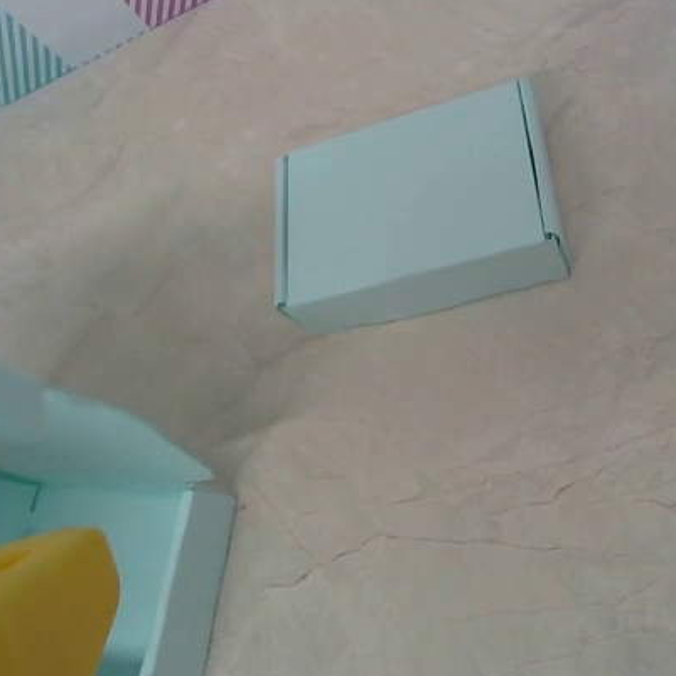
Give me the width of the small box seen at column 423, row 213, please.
Around 0.110m.
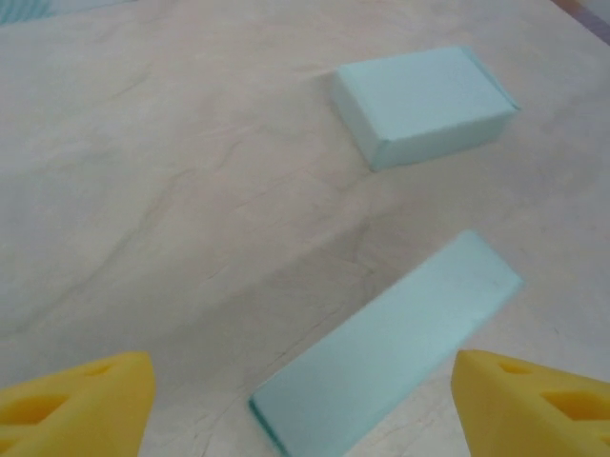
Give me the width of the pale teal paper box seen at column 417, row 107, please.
Around 0.110m.
